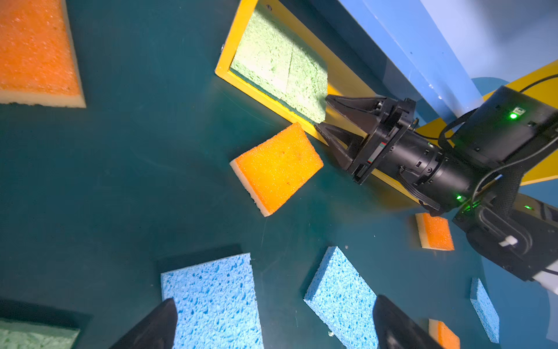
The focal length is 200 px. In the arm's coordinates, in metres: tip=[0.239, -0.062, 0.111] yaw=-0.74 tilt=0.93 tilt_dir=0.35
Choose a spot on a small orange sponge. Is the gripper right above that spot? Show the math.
Small orange sponge: at (274, 169)
Going straight down, the gripper lands at: (217, 284)
Error right in the image ≈ 0.052 m
Error up in the image ≈ 0.108 m
Image right, in the arm's axes = (cos(yaw), sin(yaw)) = (cos(-0.74), sin(-0.74)) = (0.738, -0.674)
Image up, in the arm's axes = (-sin(yaw), cos(yaw)) = (0.674, 0.738)
Move = error right × image right + error up × image up = 0.052 × (0.738, -0.674) + 0.108 × (0.674, 0.738) = (0.111, 0.045) m
New position = tip + move = (0.239, -0.062) + (0.111, 0.045) = (0.350, -0.017) m
Length of the move = √(0.111² + 0.045²) = 0.120 m
Lined up (within 0.02 m)? 0.120 ≥ 0.02, so no
